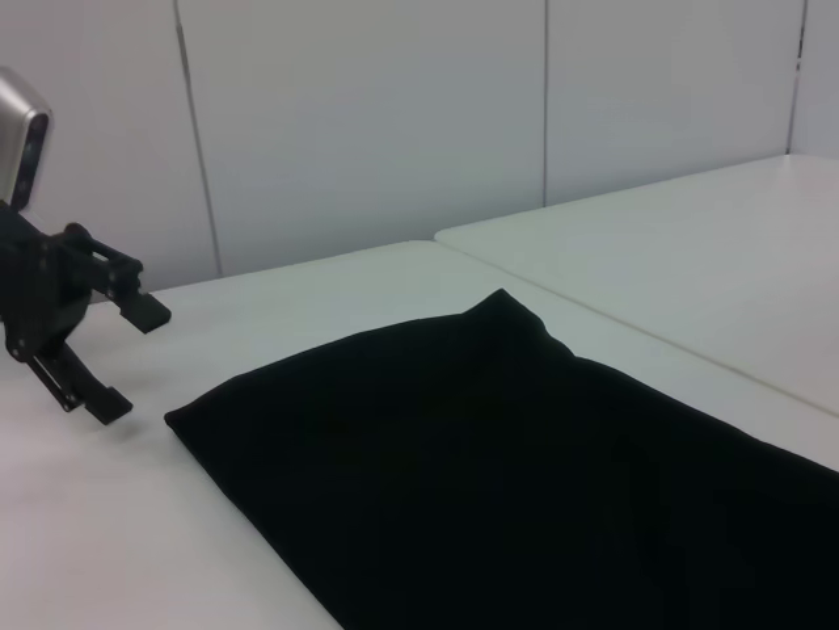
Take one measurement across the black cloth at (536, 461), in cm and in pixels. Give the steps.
Actual size ≈ 32.4 cm
Endpoints: (199, 461), (806, 461)
Size in pixels = 806 - 199 = 607 px
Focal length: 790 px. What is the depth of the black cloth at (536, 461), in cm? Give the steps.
Depth = focal length · actual size / size in pixels = 790 · 32.4 / 607 = 42.2 cm
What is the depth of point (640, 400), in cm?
47.9
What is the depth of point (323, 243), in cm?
86.9
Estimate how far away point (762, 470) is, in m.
0.407
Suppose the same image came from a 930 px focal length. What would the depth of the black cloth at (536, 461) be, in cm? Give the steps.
Depth = focal length · actual size / size in pixels = 930 · 32.4 / 607 = 49.6 cm
